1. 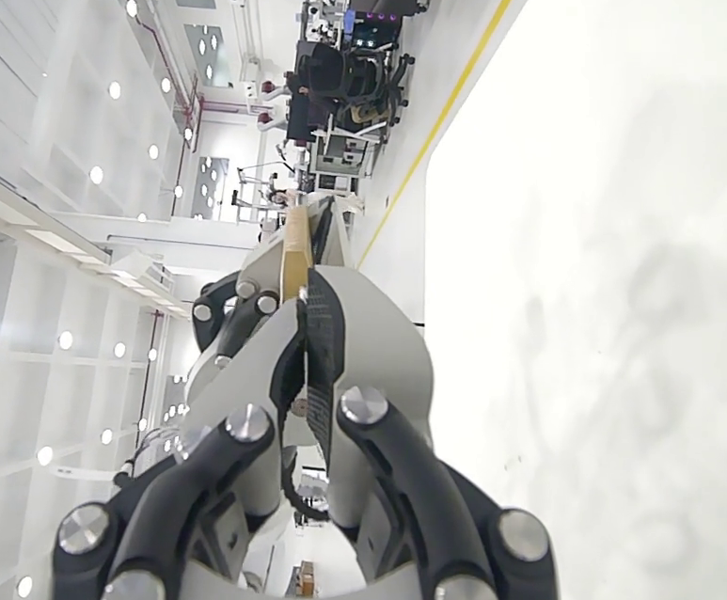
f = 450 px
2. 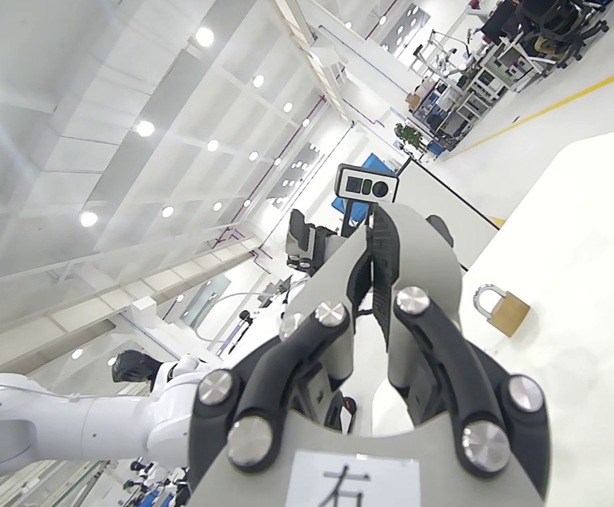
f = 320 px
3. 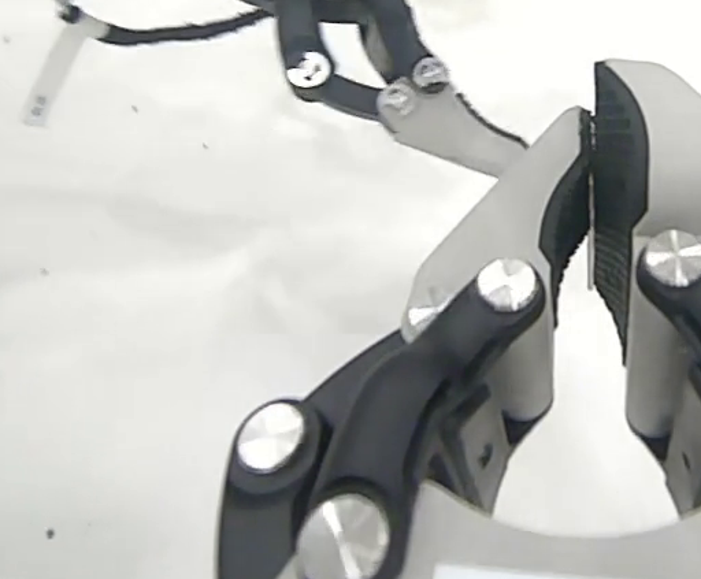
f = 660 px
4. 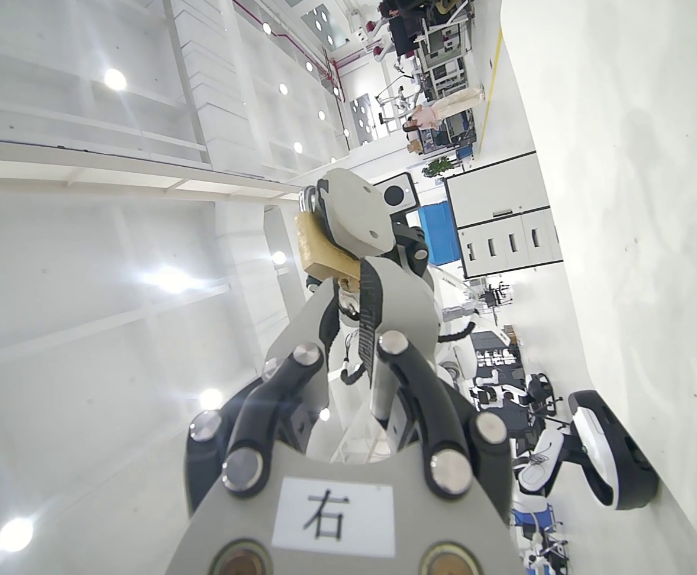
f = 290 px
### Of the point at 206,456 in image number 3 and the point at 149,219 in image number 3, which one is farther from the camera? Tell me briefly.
Farther: the point at 149,219 in image number 3

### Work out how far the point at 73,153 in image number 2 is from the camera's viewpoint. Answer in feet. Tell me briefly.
Roughly 12.5 ft from the viewpoint.

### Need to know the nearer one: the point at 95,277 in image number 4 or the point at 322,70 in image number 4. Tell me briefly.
Should be the point at 95,277 in image number 4.

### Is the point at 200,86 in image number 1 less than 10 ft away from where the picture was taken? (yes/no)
no

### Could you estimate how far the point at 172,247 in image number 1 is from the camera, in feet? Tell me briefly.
Around 17.3 ft.

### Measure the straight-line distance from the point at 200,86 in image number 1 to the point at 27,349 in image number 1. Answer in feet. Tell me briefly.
16.4 ft

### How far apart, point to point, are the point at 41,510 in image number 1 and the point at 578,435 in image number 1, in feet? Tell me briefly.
I'd say 19.8 ft.

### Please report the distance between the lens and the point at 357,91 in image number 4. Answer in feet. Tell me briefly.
The depth is 21.8 ft.

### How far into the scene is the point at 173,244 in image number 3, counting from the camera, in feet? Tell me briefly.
Its depth is about 0.9 ft.

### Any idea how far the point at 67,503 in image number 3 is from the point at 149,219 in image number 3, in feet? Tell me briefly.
It comes to 0.3 ft.

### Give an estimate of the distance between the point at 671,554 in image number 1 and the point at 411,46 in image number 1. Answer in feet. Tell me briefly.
approx 15.4 ft

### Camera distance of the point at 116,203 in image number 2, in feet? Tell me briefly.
Somewhere near 15.7 ft.

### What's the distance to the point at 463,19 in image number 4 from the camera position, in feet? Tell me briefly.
It's roughly 11.1 ft from the lens.

